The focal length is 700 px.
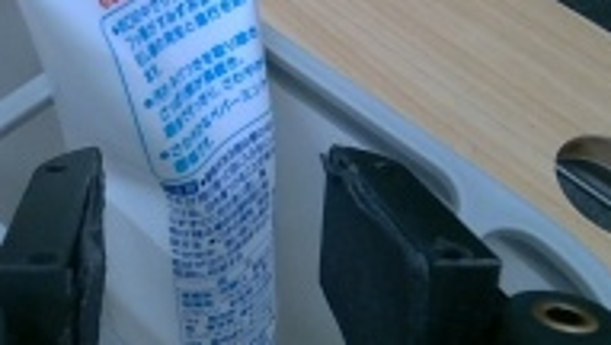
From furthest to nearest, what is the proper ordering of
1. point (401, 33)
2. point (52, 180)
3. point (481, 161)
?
point (401, 33)
point (481, 161)
point (52, 180)

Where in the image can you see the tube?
(183, 138)

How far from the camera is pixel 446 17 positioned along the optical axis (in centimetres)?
34.8

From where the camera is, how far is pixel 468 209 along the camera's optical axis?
14.1 cm

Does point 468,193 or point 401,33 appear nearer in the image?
point 468,193

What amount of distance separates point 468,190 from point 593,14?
1.478 meters

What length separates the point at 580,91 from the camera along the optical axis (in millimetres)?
341

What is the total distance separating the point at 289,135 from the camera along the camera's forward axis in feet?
0.532

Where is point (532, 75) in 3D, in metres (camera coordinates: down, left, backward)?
(-0.045, -0.100, -0.340)

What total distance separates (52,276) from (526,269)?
0.103 m

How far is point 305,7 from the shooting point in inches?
12.96

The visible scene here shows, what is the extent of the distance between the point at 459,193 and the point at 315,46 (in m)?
0.186

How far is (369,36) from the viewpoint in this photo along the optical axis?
1.078ft

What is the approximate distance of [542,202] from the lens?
30.0cm

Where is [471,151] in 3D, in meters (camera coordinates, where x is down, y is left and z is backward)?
(-0.009, -0.066, -0.305)

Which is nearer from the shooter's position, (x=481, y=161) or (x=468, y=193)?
(x=468, y=193)

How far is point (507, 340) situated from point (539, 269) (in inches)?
2.96

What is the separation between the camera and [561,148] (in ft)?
1.056
